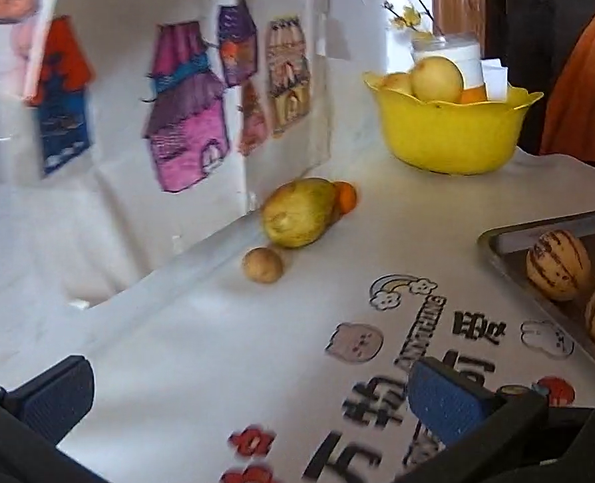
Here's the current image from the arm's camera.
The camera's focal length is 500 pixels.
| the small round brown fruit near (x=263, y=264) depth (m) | 0.353 |
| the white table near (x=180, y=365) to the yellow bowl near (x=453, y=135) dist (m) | 0.375 |
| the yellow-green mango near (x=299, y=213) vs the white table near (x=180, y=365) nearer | white table |
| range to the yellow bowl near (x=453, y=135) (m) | 0.503 |
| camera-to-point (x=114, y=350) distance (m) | 0.285 |
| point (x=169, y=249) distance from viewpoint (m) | 0.306 |
